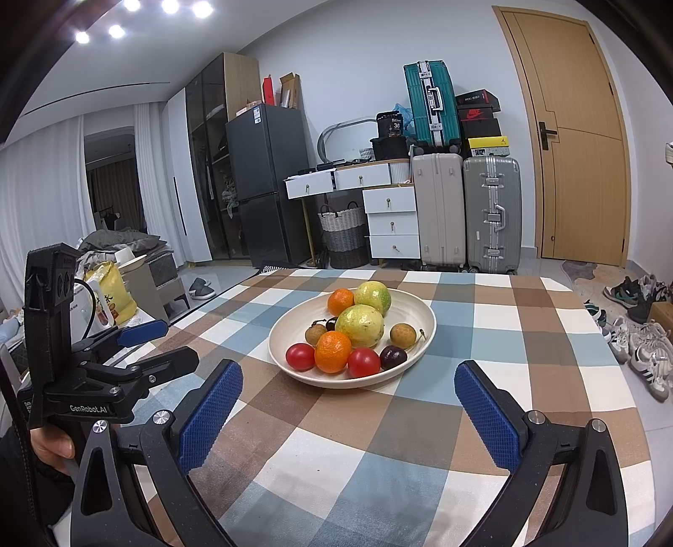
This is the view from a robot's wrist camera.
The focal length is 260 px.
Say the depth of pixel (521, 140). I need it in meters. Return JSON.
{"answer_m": 1.307}
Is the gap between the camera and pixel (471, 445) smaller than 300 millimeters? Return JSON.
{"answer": true}
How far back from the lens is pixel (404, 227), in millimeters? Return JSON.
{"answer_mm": 1575}
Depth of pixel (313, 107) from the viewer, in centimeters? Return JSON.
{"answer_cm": 187.8}
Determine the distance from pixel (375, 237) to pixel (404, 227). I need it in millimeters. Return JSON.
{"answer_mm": 224}
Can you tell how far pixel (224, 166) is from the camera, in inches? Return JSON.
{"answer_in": 83.9}
